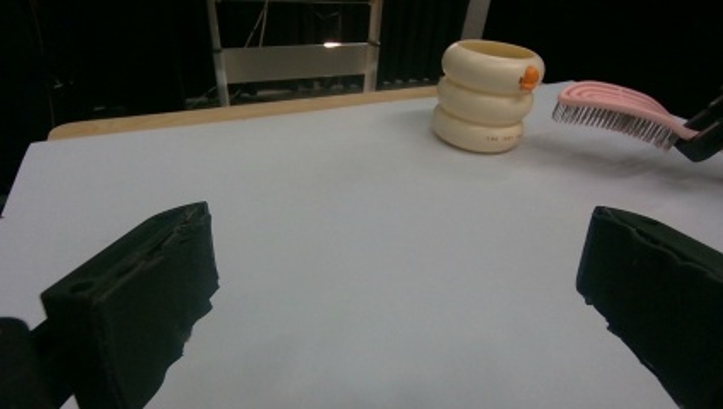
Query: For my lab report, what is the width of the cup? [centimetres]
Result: Close to 9.7 cm.
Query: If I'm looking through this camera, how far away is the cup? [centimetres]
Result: Looks like 35.0 cm.
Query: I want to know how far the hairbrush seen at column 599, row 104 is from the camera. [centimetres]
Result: The camera is 35.8 cm from the hairbrush seen at column 599, row 104.
